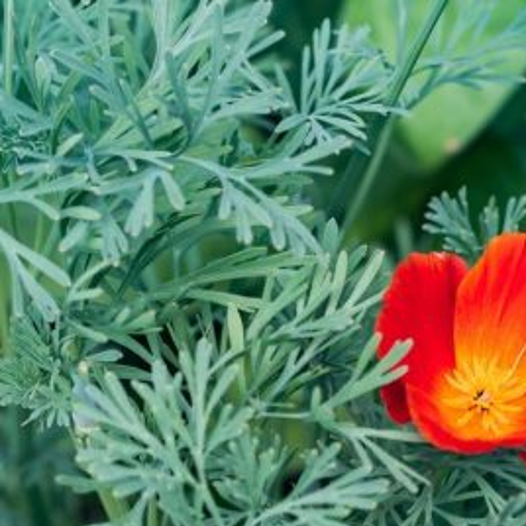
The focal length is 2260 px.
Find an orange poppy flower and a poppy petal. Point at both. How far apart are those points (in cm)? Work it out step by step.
Orange poppy flower: pixel (505, 352), depth: about 47.7 cm
Poppy petal: pixel (419, 322), depth: about 46.9 cm
Gap in the image plane: about 1.9 cm
Depth gap = 47.7 - 46.9 = 0.8 cm
Distance = sqrt(gap in the image plane^2 + depth gap^2) = sqrt(1.9^2 + 0.8^2) = 2.1 cm
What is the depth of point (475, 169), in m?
0.687
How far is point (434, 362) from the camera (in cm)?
47.5
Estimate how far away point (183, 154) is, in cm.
45.6
